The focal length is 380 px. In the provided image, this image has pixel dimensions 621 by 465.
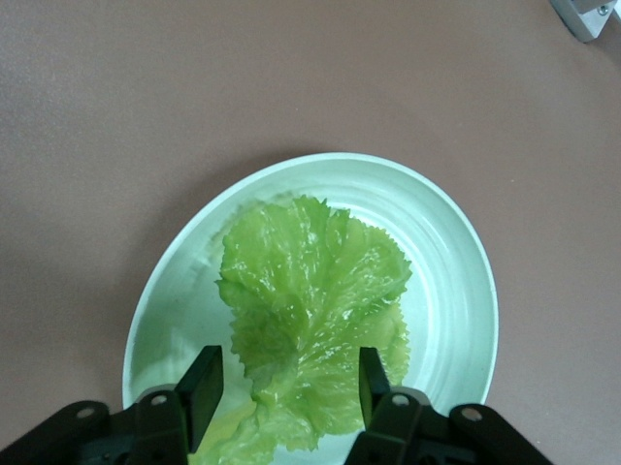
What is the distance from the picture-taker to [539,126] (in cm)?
26.5

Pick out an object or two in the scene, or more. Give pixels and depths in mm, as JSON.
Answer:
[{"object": "lettuce", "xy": [311, 300], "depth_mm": 163}]

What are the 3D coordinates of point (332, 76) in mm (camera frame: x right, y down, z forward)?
(10, -87, 203)

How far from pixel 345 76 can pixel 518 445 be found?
183mm

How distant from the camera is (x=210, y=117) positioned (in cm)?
18.0

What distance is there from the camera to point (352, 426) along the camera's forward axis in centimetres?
16.7

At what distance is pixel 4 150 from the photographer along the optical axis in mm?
151

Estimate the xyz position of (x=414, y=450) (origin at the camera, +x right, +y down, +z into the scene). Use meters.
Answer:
(0.027, 0.057, 0.099)

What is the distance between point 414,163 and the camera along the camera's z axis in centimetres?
22.6

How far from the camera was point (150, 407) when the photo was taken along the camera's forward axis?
11.1cm

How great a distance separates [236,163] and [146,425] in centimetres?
12.3

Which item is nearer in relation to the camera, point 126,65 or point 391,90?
point 126,65

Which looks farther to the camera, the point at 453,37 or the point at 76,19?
the point at 453,37

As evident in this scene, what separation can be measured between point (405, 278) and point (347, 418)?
6.9 cm

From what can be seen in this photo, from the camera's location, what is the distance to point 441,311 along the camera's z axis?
0.228m

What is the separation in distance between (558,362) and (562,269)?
0.239ft

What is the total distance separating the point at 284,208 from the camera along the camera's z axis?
167 millimetres

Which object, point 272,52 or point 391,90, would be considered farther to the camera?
point 391,90
